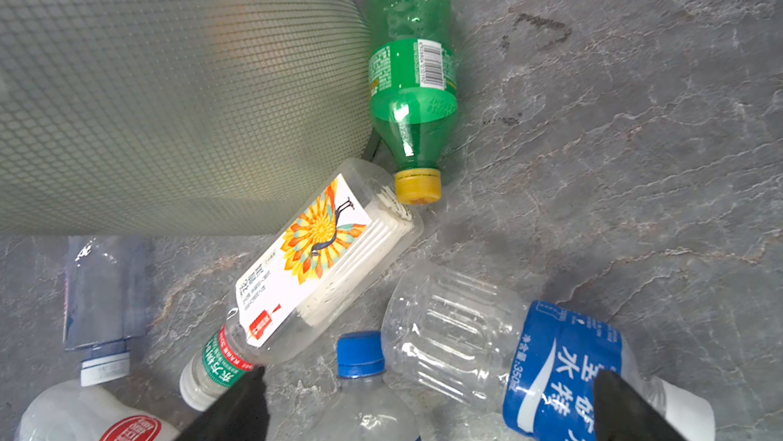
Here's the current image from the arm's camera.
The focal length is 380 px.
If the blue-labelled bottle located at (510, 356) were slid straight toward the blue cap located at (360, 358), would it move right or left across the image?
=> left
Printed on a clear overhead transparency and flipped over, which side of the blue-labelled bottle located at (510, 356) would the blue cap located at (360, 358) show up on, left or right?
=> right
